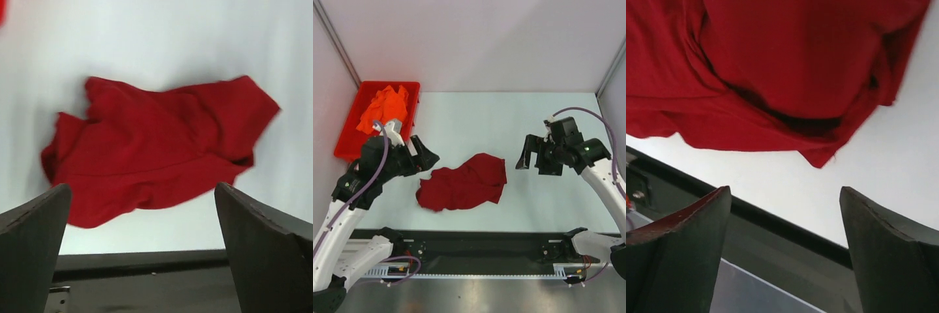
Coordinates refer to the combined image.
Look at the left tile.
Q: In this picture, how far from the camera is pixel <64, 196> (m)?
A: Approx. 0.132 m
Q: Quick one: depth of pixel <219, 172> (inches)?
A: Approx. 16.9 in
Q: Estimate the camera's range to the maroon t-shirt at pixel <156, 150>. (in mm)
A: Approx. 375 mm
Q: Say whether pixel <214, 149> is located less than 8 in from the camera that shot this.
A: Nope
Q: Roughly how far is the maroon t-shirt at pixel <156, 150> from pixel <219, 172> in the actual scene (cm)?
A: Approx. 12.4 cm
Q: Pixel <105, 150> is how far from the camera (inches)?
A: Approx. 13.1 in
